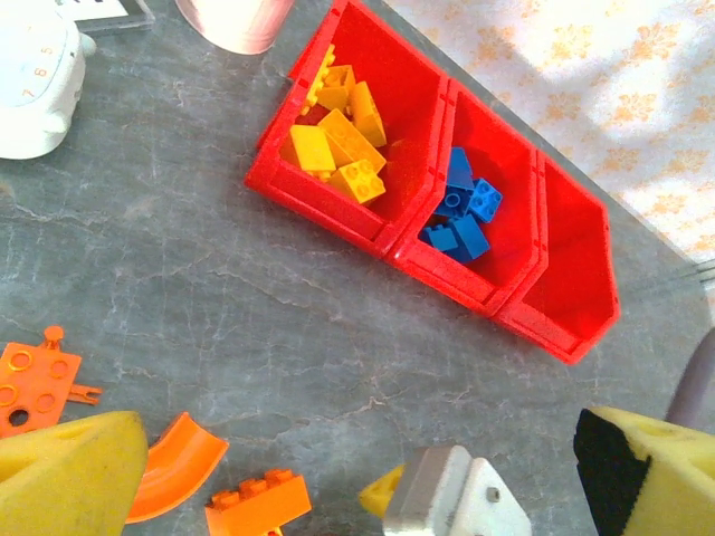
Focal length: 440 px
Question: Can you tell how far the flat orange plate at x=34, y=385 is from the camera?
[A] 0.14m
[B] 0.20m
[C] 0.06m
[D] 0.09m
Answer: B

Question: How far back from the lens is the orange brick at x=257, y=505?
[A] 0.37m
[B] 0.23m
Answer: B

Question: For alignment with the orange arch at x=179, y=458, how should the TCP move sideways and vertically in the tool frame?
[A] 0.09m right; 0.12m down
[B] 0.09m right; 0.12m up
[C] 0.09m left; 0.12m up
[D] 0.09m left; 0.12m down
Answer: D

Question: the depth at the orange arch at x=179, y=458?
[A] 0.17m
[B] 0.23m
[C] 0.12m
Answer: B

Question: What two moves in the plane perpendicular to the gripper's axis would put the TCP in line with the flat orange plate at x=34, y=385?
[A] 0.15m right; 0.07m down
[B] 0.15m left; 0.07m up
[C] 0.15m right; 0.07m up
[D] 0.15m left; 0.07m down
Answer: D

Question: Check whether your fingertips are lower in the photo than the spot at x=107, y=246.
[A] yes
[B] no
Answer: A

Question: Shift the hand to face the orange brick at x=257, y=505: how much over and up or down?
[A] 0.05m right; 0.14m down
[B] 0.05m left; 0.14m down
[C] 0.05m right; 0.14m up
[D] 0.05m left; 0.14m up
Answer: B

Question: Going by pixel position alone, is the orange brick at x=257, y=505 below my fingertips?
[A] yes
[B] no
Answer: A

